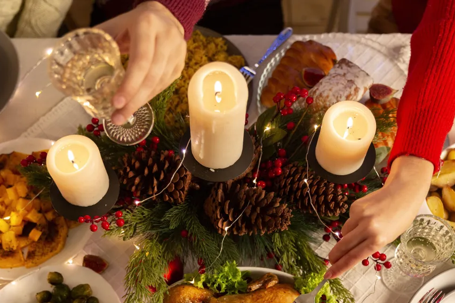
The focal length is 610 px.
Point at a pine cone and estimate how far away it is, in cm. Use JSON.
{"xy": [246, 210], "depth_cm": 74.2}
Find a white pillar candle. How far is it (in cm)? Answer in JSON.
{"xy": [217, 114], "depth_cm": 59.9}
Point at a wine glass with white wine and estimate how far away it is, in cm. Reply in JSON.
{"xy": [96, 80], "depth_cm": 65.1}
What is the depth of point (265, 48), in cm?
97.6
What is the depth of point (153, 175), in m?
0.754
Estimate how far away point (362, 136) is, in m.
0.676
